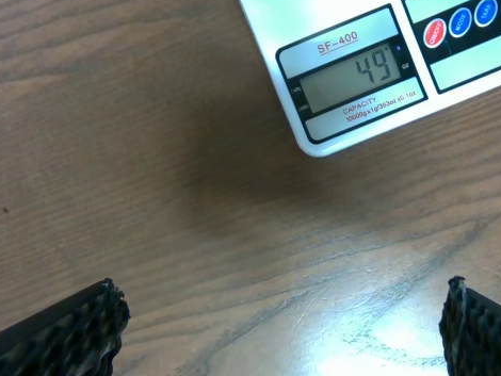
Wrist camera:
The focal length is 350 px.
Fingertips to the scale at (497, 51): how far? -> The scale at (497, 51) lies roughly 17.7 centimetres from the fingertips.
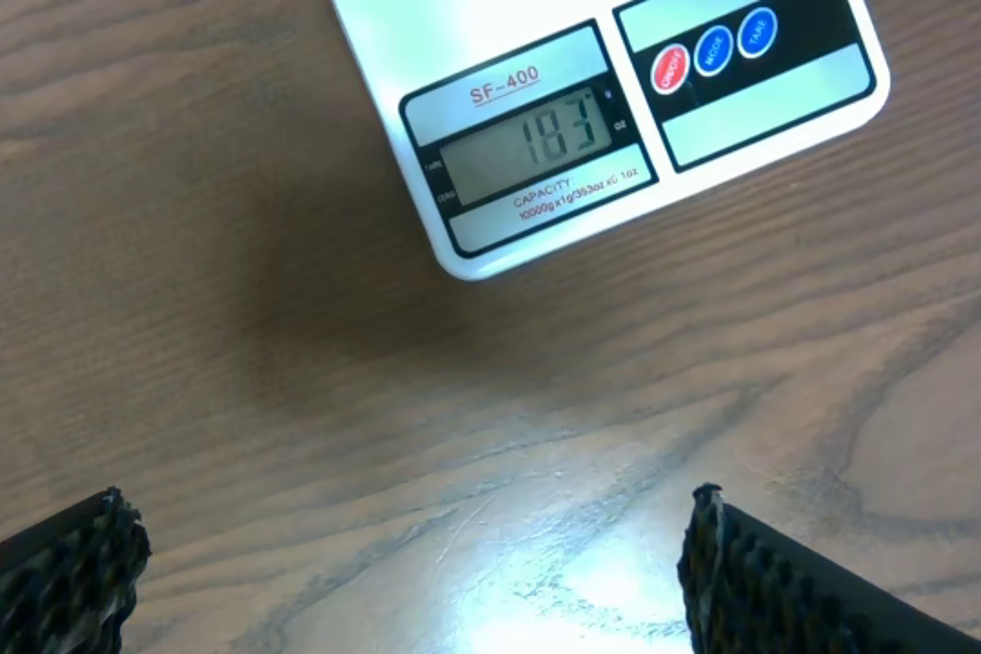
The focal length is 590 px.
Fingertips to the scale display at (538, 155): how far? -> The scale display at (538, 155) lies roughly 13.1 centimetres from the fingertips.
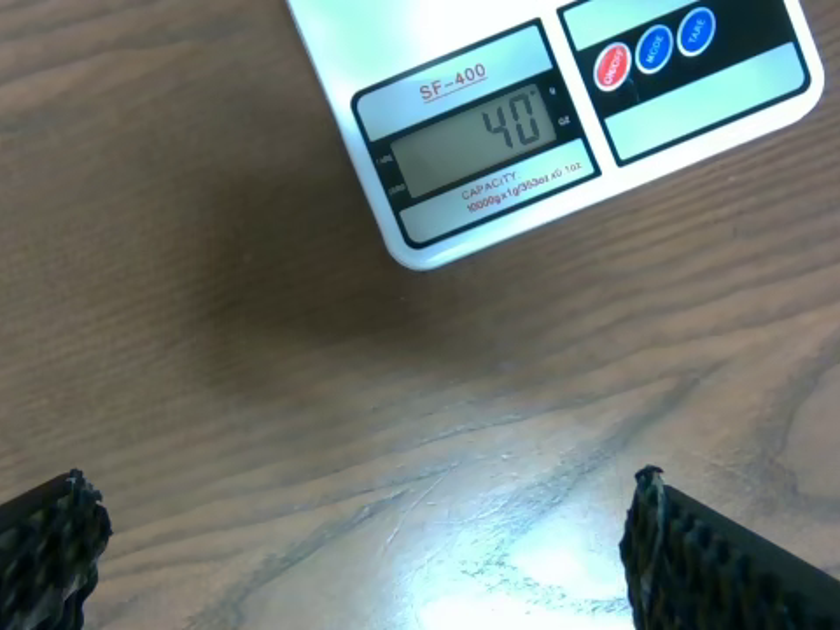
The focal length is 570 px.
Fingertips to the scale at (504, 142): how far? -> The scale at (504, 142) lies roughly 13.6 centimetres from the fingertips.
